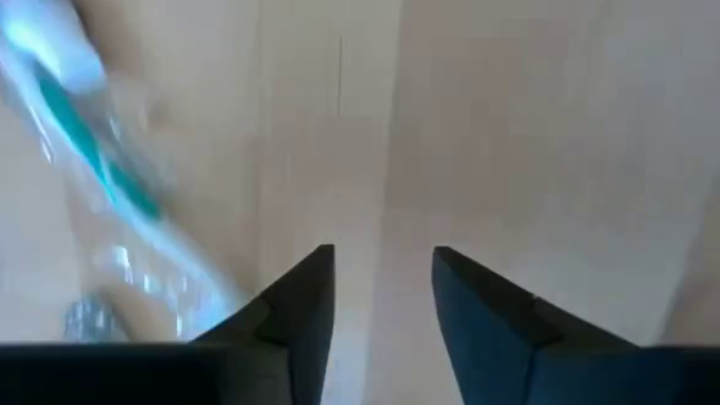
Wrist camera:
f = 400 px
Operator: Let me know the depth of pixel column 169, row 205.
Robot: About 16.0 cm.
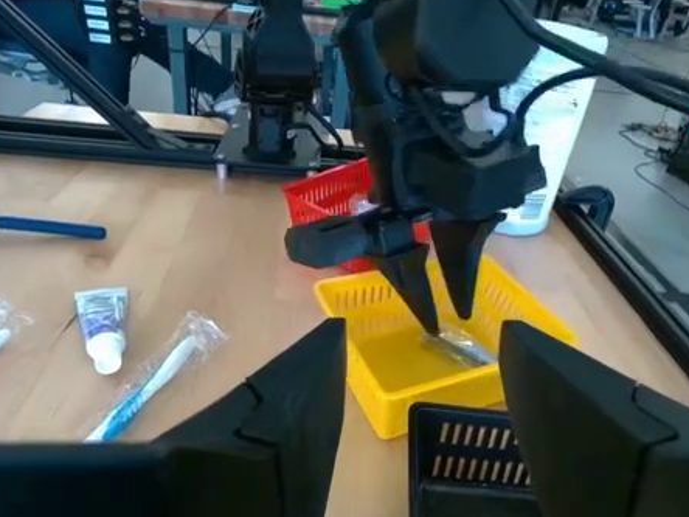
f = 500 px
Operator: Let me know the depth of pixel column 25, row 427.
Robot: About 30.7 cm.
